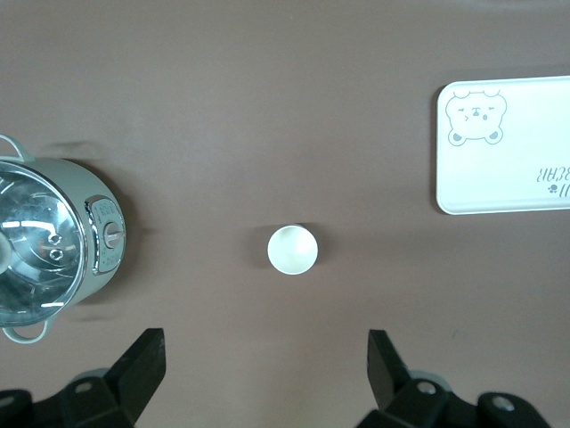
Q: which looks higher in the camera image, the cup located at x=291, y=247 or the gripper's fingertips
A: the cup located at x=291, y=247
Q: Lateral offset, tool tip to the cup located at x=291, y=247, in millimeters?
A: right 16 millimeters
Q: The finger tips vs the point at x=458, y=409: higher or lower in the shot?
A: higher
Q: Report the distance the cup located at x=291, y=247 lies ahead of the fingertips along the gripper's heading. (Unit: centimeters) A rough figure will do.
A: approximately 40 centimeters
